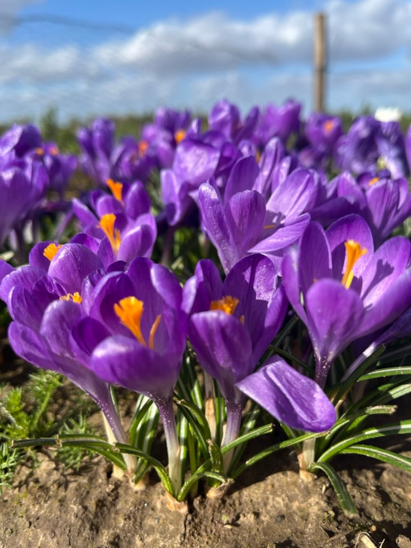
<question>What's the depth to the flower stem near (171, 440)?</question>
<answer>~13.6 inches</answer>
<question>What's the depth to the crocus petal near (257, 300)?</question>
<answer>~12.9 inches</answer>
<question>The flower stem near (171, 440) width?</question>
<answer>~0.2 inches</answer>
<question>I need the width of the crocus petal near (257, 300).</question>
<answer>~1.1 inches</answer>
<question>From the image, estimate how long the crocus petal near (257, 300) really is.</question>
<answer>~1.7 inches</answer>
